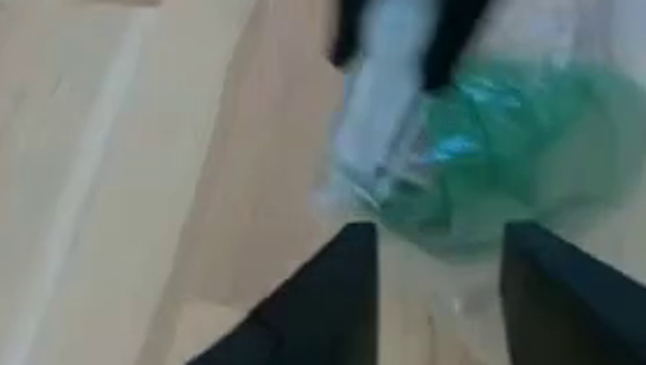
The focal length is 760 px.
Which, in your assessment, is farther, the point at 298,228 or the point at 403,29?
the point at 298,228

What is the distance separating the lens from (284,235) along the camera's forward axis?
246 millimetres

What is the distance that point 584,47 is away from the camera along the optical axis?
0.841ft

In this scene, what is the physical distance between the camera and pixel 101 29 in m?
0.29

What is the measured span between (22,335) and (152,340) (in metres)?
0.04

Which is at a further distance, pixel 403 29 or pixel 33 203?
pixel 33 203

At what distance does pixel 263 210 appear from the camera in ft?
0.82

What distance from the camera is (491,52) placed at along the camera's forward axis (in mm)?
261

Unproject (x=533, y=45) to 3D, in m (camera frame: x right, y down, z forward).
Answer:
(0.074, -0.048, 0.260)

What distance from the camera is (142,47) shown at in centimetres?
28.6

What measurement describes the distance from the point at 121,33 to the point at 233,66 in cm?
5.0

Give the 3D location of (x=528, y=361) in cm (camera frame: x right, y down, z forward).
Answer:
(2.5, 2.1, 9.1)

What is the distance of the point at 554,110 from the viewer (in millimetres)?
225

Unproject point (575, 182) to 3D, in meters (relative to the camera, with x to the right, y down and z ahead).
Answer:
(0.078, 0.000, 0.230)

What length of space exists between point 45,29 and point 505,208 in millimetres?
192

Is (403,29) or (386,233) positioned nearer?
(403,29)

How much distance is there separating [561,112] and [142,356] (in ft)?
0.49

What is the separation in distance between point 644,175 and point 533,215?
40 mm

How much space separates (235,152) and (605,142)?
12.3cm

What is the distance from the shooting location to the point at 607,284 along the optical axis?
8.2cm

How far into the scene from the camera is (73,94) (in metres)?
0.28
